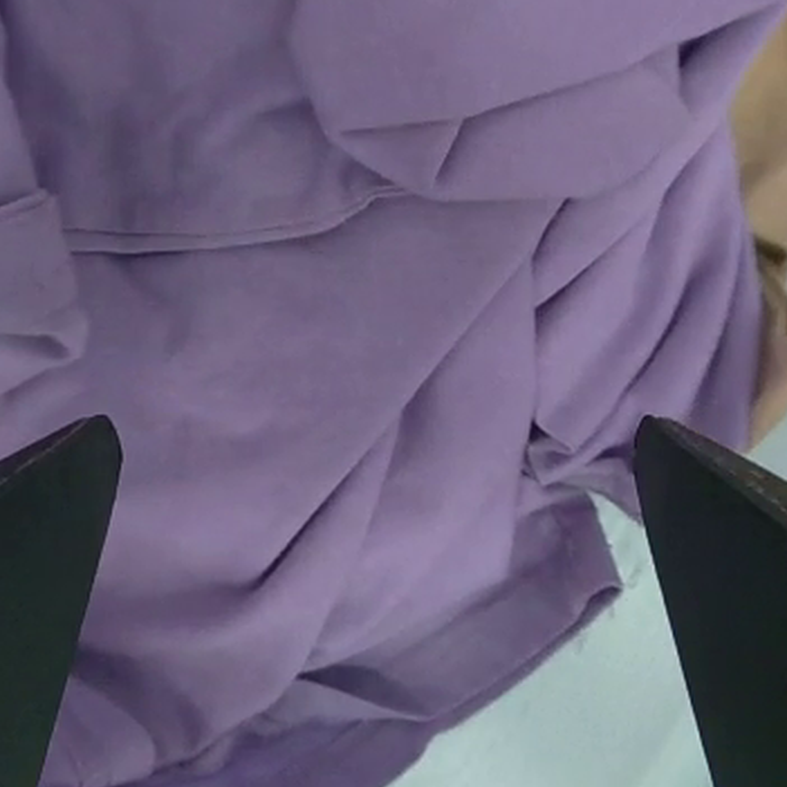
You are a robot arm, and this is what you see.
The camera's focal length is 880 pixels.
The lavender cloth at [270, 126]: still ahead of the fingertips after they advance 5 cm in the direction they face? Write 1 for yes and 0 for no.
1

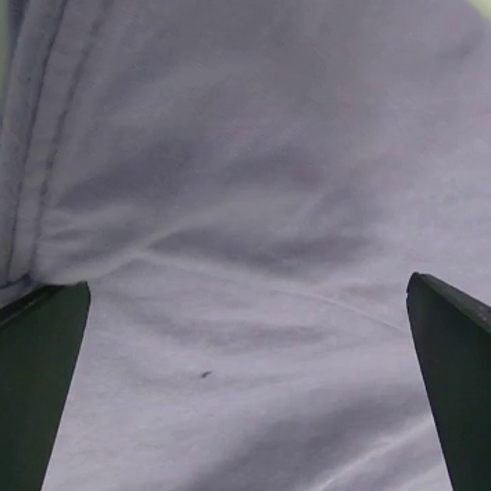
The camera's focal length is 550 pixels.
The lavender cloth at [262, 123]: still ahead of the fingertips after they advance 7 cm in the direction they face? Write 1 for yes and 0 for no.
0

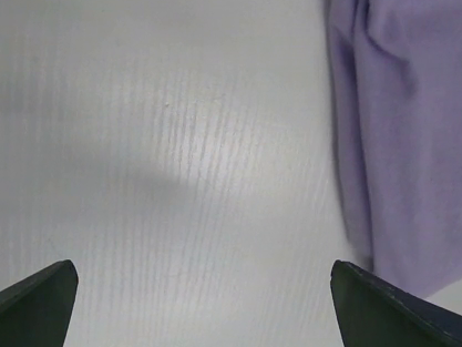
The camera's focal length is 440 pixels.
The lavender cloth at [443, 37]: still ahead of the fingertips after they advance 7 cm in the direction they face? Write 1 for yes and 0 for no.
1

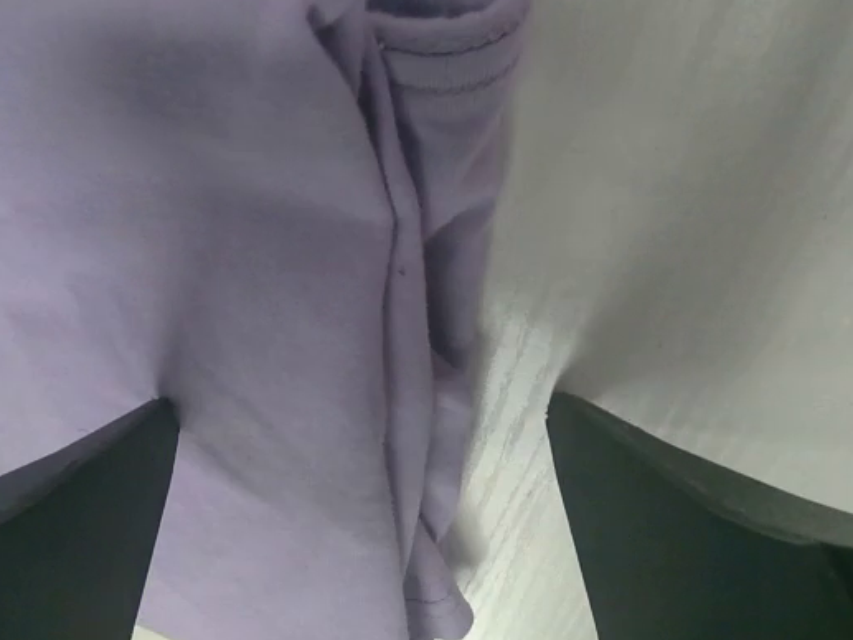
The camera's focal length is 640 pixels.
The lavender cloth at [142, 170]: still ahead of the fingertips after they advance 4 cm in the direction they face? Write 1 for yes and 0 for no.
0

